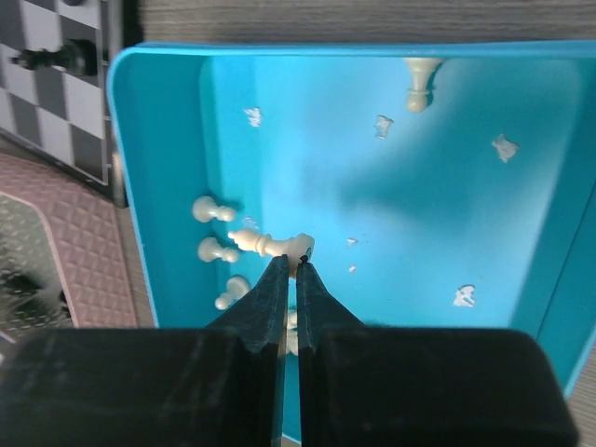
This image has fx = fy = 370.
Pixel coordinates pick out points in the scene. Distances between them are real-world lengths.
point column 422, row 176 to point column 422, row 200 straight line	1.1 cm.
point column 100, row 296 distance from viewpoint	28.1 cm.
depth to point column 365, row 169	17.2 cm.
distance from camera to point column 359, row 130	16.6 cm.
point column 422, row 176 z-depth	16.1 cm.
